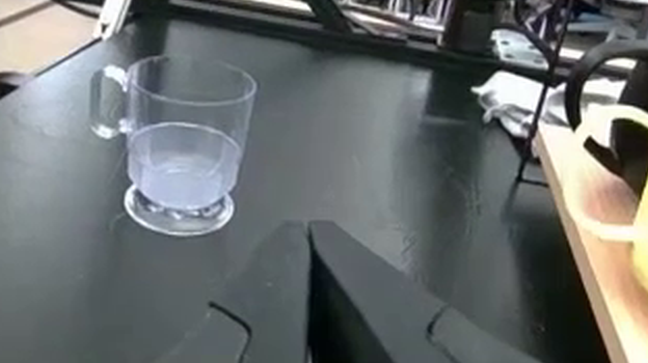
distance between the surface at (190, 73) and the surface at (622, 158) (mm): 254
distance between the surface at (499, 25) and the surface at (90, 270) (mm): 527
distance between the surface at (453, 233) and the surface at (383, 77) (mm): 266
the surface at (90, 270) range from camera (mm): 338
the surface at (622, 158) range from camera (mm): 406
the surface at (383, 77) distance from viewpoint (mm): 662
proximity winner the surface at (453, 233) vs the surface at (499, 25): surface at (453, 233)
